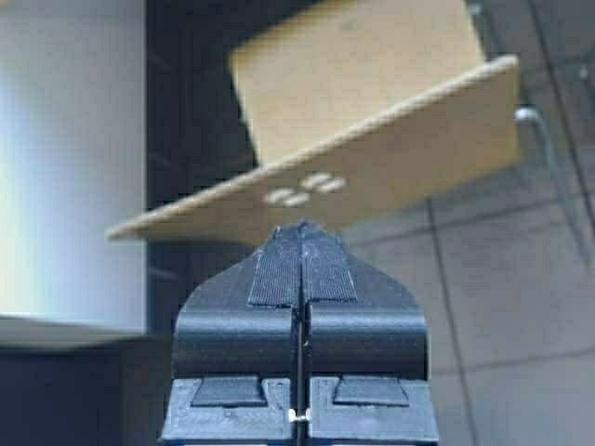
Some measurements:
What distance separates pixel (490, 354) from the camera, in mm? 1259 millimeters
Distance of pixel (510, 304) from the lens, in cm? 126.8 centimeters
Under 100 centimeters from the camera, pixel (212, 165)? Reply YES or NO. NO
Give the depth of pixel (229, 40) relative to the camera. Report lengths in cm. 158.2 centimeters
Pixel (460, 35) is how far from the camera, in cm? 91.7 centimeters
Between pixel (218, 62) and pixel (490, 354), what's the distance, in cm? 98.4 centimeters
